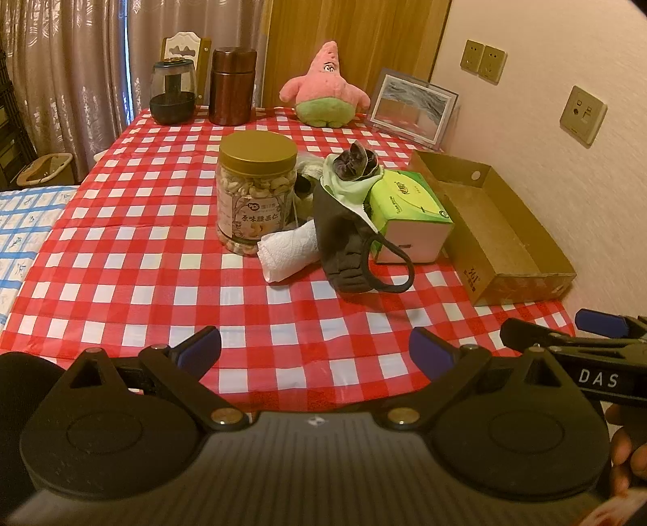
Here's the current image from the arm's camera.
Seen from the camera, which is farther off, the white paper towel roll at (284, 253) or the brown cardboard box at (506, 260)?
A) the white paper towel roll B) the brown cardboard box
B
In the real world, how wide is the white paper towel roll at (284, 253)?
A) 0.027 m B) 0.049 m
B
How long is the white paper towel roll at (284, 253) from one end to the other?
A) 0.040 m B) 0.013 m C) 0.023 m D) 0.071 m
D
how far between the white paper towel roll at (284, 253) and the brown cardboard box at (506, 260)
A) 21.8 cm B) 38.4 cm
B
